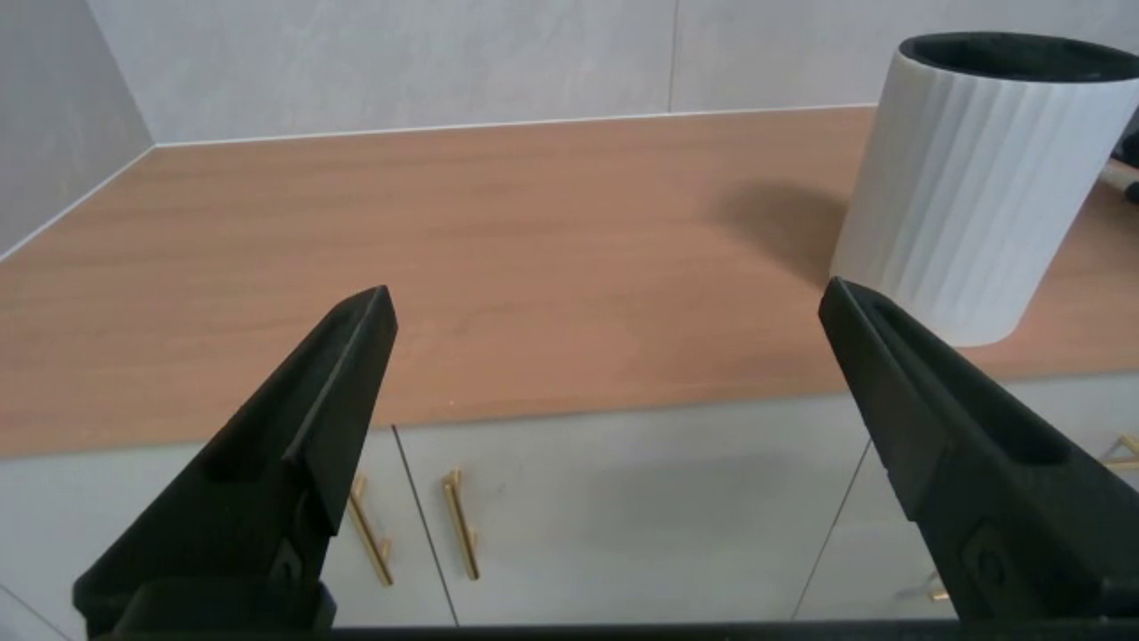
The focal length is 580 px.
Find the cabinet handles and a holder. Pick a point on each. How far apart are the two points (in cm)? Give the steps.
Cabinet handles: pixel (460, 524), depth ≈ 48.7 cm
Holder: pixel (979, 178), depth ≈ 38.0 cm
Gap in the image plane ≈ 45.2 cm
Depth gap = 48.7 - 38.0 = 10.7 cm
Straight-line distance = sqrt(gap in the image plane^2 + depth gap^2) = sqrt(45.2^2 + 10.7^2) = 46.4 cm
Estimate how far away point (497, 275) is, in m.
0.546
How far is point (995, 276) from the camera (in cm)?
41.4
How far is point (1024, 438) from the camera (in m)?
0.083
